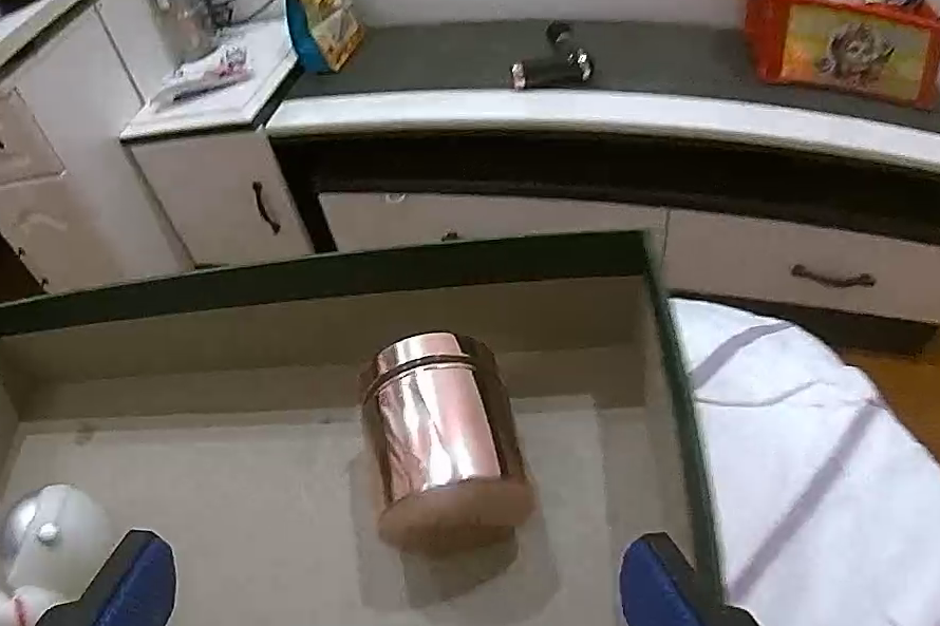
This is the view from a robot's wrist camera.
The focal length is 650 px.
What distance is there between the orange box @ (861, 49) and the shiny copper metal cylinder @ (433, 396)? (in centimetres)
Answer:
100.8 centimetres
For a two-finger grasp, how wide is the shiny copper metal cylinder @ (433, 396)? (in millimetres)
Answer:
40 millimetres
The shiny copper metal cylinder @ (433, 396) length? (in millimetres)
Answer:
65 millimetres
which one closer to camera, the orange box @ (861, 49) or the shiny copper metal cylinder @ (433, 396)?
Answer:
The shiny copper metal cylinder
